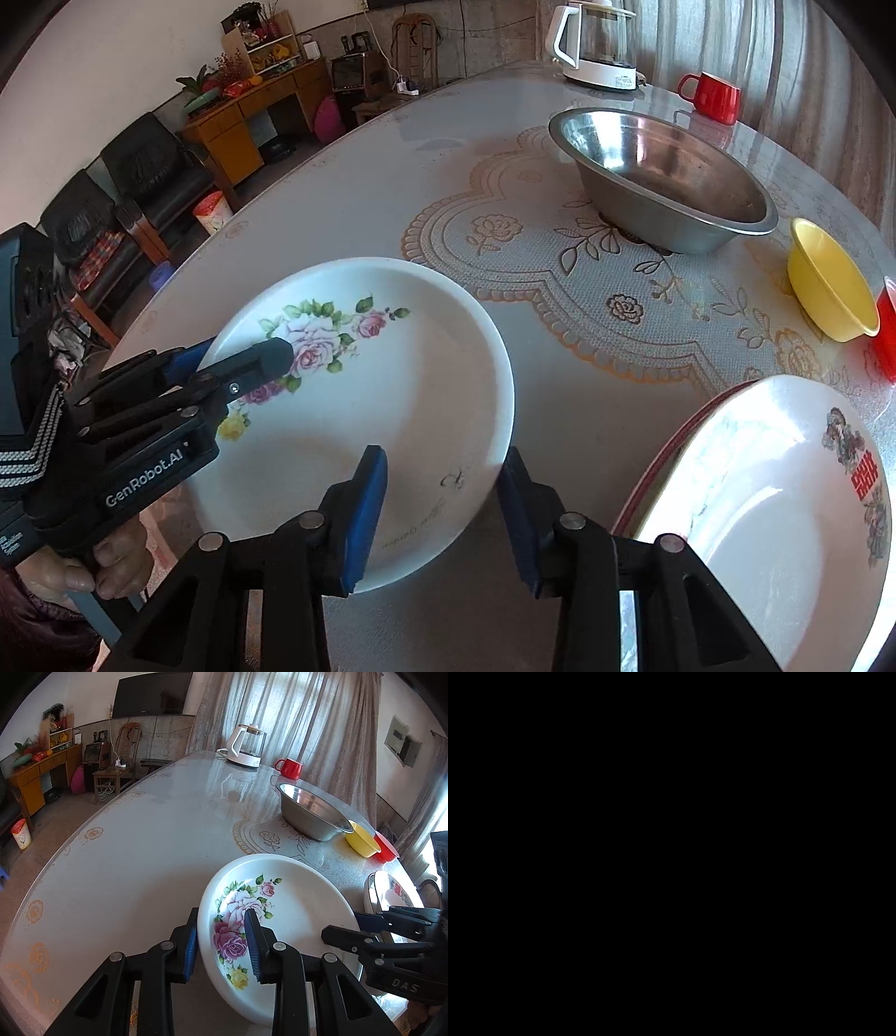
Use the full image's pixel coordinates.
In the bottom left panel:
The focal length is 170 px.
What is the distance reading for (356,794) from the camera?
53.23 inches

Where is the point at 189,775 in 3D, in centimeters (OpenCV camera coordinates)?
(-7.8, -21.5, 35.7)

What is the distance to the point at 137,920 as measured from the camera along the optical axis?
116 mm

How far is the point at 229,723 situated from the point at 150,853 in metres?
1.868

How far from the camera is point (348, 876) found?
230 mm

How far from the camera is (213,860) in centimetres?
17.9

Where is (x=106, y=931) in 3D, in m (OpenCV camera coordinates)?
(-0.088, 0.048, 0.102)

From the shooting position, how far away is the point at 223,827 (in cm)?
22.8

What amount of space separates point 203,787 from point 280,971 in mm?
334

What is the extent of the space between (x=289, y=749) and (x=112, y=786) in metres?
2.026

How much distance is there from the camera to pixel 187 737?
1.477 metres

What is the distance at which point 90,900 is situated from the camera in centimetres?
11.3

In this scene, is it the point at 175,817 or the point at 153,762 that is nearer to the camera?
the point at 175,817

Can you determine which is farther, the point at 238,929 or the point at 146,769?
the point at 146,769

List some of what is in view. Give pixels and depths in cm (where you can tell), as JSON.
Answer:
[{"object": "red bowl", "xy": [388, 845]}, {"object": "red mug", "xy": [289, 769], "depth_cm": 61.6}, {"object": "kettle", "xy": [246, 746], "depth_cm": 51.2}, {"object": "rose plate", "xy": [294, 913], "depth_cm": 14.7}]

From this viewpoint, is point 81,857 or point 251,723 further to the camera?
point 251,723

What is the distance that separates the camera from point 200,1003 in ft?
0.282

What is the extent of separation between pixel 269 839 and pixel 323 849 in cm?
11.6
